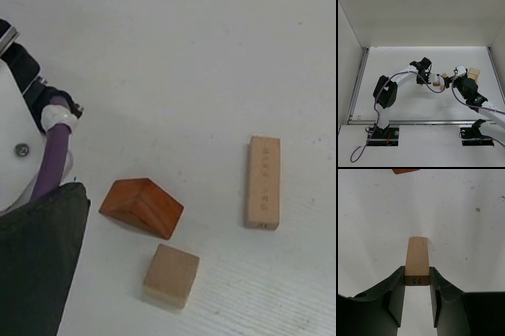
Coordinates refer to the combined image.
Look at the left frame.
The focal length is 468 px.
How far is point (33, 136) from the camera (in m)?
0.183
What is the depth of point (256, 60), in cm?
45.0
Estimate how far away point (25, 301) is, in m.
0.106
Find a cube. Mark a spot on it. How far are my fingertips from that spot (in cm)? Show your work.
Where the fingertips would meet: pixel (219, 190), depth ≈ 14.9 cm
Cube: pixel (171, 275), depth ≈ 30.8 cm
Ahead = object depth - fingertip depth = 30.8 - 14.9 = 15.9 cm
Right of the fingertips ≈ -3.7 cm
Down from the fingertips ≈ 7.7 cm
Straight-line distance = sqrt(ahead^2 + right^2 + down^2) = sqrt(15.9^2 + (-3.7)^2 + 7.7^2) = 18.0 cm
